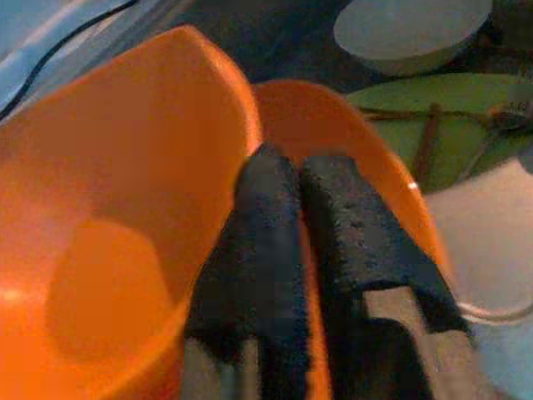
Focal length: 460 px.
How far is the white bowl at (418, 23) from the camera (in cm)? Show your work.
Real size ≈ 15.5 cm
Opposite edges: (341, 47), (492, 1)
Size in the image = √((492 − 341)² + (47 − 1)²) = 158 px
Distance from the camera = focal length × real size ÷ size in the image = 460 × 15.5 ÷ 158 = 45.1 cm
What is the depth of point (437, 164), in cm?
38.4
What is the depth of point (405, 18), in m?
0.497
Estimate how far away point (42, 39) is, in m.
0.455
